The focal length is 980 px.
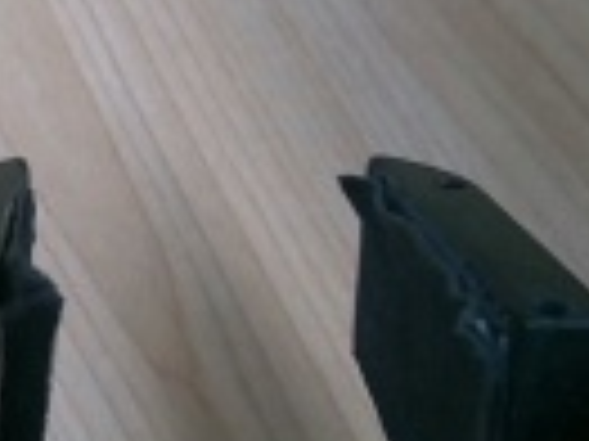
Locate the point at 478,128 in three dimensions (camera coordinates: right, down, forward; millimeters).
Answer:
(26, -14, 150)

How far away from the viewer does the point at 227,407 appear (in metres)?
0.142

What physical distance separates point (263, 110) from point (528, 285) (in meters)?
0.078

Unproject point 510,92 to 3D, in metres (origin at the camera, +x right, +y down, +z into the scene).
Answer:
(0.031, -0.019, 0.151)

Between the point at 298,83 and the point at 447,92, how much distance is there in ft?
0.072

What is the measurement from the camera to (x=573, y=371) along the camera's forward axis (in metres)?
0.075

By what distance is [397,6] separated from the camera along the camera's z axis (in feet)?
0.503

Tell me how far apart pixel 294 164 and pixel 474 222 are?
0.205 ft

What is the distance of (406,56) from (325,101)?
1.4 cm

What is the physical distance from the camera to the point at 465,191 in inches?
3.75

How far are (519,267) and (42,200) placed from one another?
86mm

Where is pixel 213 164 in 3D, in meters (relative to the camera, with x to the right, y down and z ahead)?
(-0.013, -0.009, 0.149)

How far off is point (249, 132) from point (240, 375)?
36 mm

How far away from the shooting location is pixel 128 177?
0.486 ft

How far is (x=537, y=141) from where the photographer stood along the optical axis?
0.150 m

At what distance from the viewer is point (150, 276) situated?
0.477 ft

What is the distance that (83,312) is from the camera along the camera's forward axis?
144 mm

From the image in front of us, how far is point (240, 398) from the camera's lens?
0.143 metres
